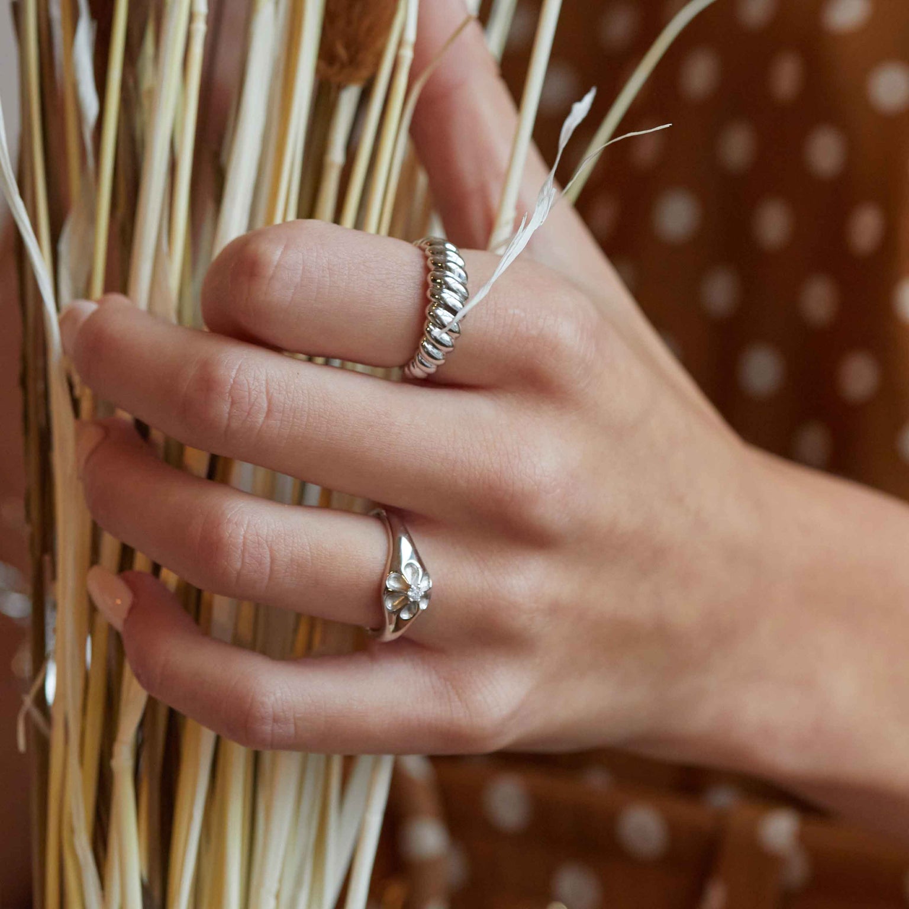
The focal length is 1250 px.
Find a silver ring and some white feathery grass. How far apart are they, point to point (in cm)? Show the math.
Silver ring: at (440, 305), depth ≈ 18.7 cm
White feathery grass: at (542, 199), depth ≈ 18.0 cm
Offset across the image ≈ 2.1 cm
Depth offset = 18.7 − 18.0 = 0.7 cm
Straight-line distance = √(offset across the image² + depth offset²) = √(2.1² + 0.7²) = 2.2 cm
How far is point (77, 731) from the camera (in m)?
0.208
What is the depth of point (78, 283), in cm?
21.5
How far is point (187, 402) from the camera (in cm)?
18.7
